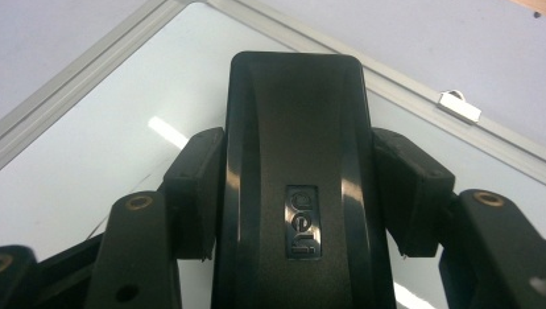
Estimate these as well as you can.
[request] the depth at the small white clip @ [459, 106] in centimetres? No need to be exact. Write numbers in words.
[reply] Thirteen centimetres.
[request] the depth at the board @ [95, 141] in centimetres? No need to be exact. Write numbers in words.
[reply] Twelve centimetres.
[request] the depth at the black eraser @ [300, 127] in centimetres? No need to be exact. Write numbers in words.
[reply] Nine centimetres.
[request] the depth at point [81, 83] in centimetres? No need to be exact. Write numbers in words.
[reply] Thirteen centimetres.
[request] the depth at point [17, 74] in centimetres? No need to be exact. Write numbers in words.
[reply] Fourteen centimetres.
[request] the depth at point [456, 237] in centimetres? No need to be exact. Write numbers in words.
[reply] Six centimetres.
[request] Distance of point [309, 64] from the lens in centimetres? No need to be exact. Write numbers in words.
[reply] Ten centimetres.
